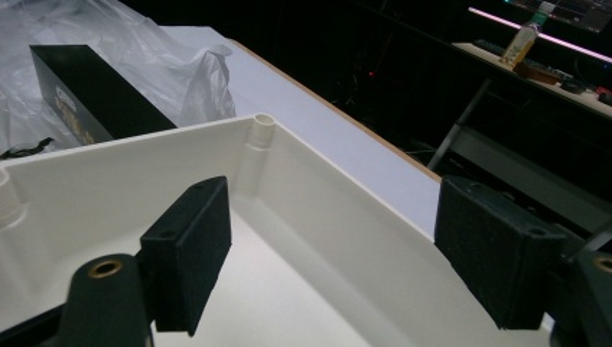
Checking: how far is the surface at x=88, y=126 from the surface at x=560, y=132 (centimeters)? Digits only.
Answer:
185.0
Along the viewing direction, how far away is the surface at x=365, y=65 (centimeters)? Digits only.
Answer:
206.8
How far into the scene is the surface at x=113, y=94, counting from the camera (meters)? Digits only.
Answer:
0.264
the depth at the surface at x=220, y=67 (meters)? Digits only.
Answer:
0.280
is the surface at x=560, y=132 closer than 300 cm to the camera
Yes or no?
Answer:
Yes
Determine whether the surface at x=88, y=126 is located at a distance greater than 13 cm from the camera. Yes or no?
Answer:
Yes
